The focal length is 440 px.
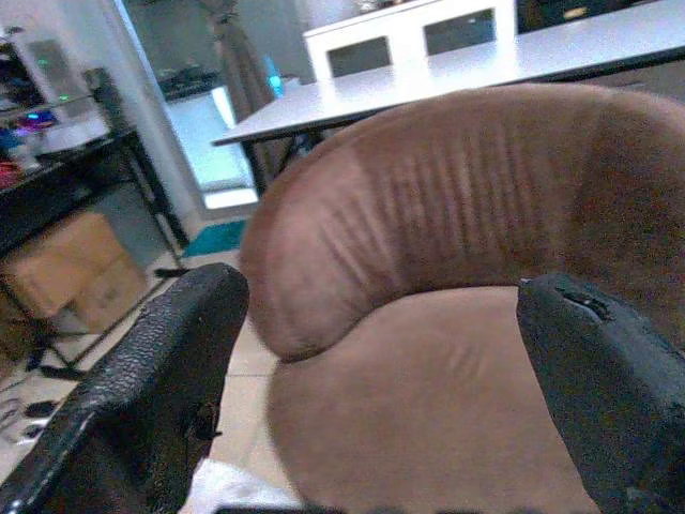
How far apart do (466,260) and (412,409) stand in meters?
0.346

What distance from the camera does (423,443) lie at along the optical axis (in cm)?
60.8

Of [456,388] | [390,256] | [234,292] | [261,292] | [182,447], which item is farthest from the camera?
[390,256]

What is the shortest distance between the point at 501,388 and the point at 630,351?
0.639 m

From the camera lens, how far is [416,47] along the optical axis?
1.500 m

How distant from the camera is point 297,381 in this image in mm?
797

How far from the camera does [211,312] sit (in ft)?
0.261

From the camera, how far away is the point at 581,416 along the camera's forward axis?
3.05 inches

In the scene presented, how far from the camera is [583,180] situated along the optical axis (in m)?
0.741

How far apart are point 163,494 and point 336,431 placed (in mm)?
645

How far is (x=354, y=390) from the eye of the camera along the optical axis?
2.360 ft

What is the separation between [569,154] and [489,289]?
0.964 feet

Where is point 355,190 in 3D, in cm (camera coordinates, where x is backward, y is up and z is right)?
(-87.0, 13.3, 1.7)

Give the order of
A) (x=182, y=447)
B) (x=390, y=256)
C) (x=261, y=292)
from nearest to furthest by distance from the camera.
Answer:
(x=182, y=447) < (x=261, y=292) < (x=390, y=256)

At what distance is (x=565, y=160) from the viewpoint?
0.758 meters

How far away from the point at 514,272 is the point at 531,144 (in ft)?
0.813

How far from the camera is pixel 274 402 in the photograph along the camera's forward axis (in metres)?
0.788

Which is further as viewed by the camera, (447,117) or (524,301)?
(447,117)

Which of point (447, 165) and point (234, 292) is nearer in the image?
point (234, 292)

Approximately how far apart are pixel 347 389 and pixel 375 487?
16.9 cm

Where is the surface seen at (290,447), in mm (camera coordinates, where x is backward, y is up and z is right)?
(-698, -306, -92)

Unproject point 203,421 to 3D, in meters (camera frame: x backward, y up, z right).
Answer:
(-0.076, -0.029, -0.025)
